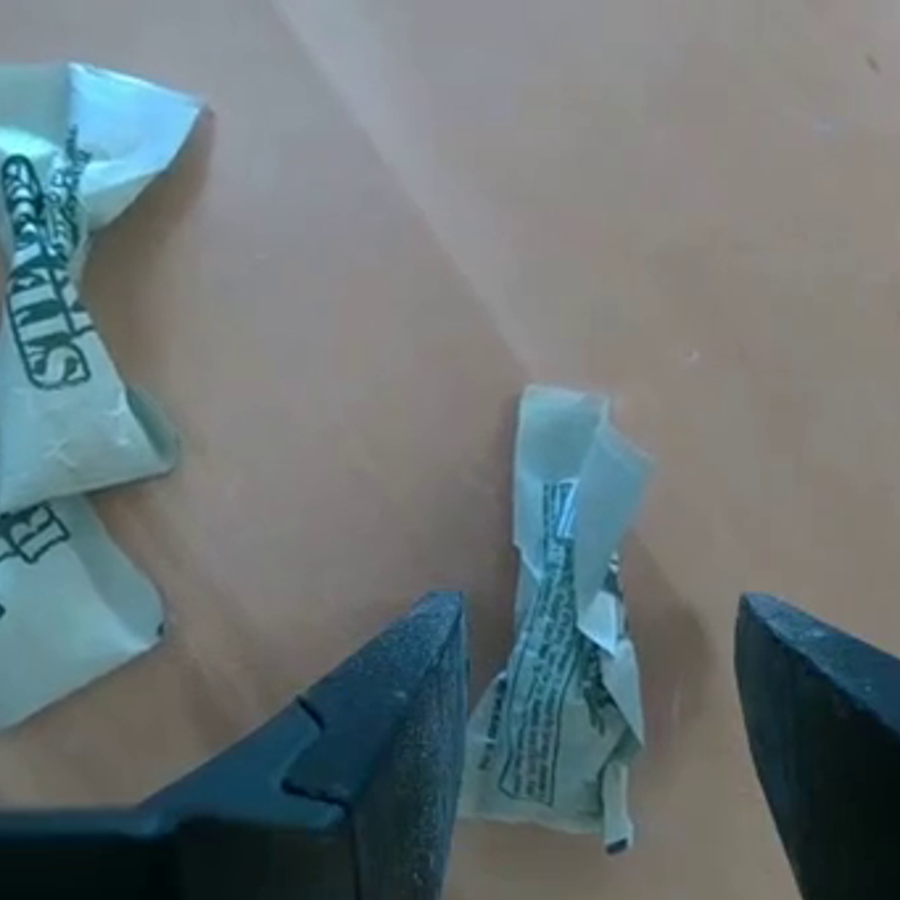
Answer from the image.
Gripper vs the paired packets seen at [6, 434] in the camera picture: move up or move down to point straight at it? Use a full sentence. Aiming the end effector at the paired packets seen at [6, 434] requires, in the camera image, a move up.
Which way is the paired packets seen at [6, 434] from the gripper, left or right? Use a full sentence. To bring the tool in line with the paired packets seen at [6, 434], nudge it left.
